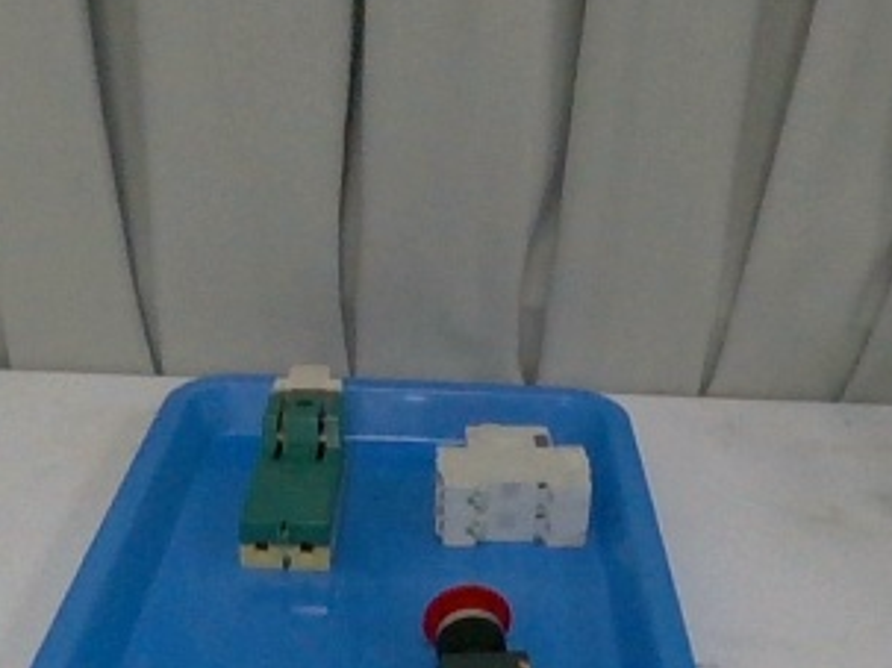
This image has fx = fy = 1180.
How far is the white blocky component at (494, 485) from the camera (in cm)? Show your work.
Physical size ≈ 7.7 cm
Opposite edges: (437, 485), (590, 485)
Apparent size = 590 − 437 = 153 px
Depth = focal length × physical size ÷ apparent size = 1180 × 7.7 ÷ 153 = 59.4 cm
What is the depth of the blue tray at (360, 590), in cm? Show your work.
Physical size ≈ 25.9 cm
Opposite edges: (74, 579), (674, 602)
Apparent size = √((674 − 74)² + (602 − 579)²) = 600 px
Depth = focal length × physical size ÷ apparent size = 1180 × 25.9 ÷ 600 = 50.9 cm
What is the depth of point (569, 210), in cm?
65.4
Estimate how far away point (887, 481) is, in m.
0.673
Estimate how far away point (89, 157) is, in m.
0.639
